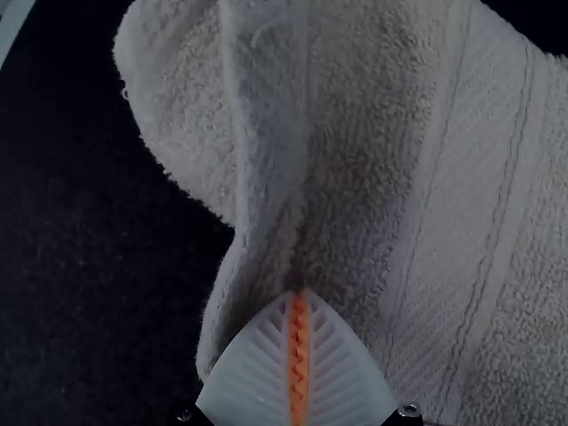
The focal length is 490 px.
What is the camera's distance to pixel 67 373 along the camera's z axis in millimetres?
219

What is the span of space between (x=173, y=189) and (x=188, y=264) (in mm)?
35

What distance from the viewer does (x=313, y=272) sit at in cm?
15.2

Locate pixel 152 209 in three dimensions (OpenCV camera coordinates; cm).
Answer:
(-6.1, -0.5, 20.9)

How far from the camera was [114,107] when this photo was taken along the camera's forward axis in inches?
9.60

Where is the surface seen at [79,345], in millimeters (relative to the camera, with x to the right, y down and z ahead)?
(-106, 62, 217)

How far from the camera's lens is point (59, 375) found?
8.75 inches

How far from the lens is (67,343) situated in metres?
0.223

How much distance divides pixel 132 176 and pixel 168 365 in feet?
0.298

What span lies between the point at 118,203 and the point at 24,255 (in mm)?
97

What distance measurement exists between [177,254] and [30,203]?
14.3 cm

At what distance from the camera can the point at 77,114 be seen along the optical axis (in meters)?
0.263

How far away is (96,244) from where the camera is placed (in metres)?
0.225

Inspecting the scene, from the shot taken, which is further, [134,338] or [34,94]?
[34,94]

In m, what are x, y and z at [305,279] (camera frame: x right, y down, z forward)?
(0.005, 0.018, 0.153)

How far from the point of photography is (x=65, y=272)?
0.771ft

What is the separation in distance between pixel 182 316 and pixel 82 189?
103mm

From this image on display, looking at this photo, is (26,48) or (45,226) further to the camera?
(26,48)

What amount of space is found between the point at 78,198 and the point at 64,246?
27 millimetres

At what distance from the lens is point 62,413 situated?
8.49 inches
